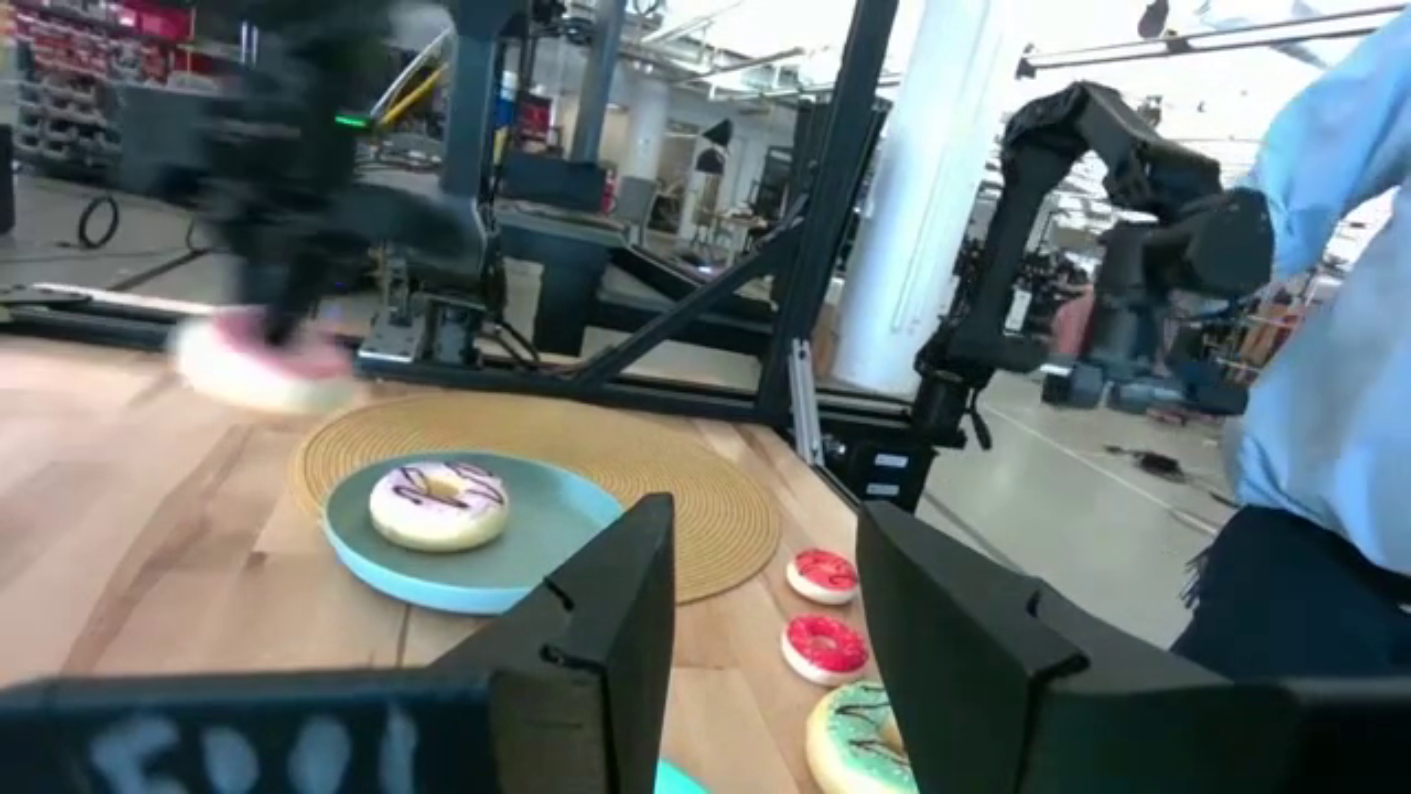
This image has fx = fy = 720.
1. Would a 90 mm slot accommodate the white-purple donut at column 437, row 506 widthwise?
Yes.
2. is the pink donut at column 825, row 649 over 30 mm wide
Yes.
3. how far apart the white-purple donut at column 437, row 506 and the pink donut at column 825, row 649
About 206 mm.
